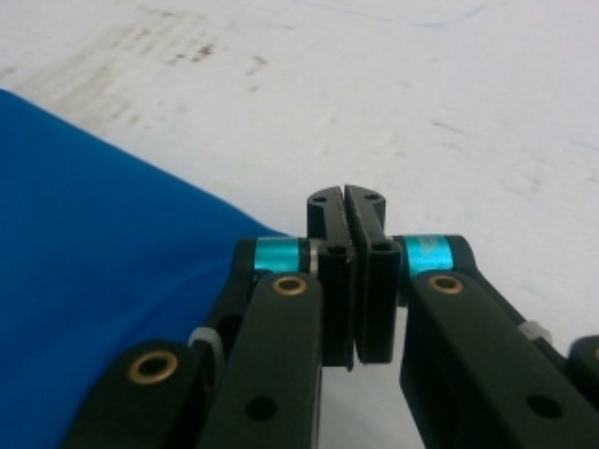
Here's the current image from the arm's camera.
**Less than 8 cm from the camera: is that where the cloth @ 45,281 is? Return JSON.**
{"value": false}

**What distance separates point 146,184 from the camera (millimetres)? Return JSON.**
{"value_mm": 158}

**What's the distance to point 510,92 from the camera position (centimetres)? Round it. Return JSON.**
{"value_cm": 17}

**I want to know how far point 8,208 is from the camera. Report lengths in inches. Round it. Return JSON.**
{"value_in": 6}

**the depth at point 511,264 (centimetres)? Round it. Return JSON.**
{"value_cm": 13}

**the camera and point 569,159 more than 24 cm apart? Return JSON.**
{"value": false}

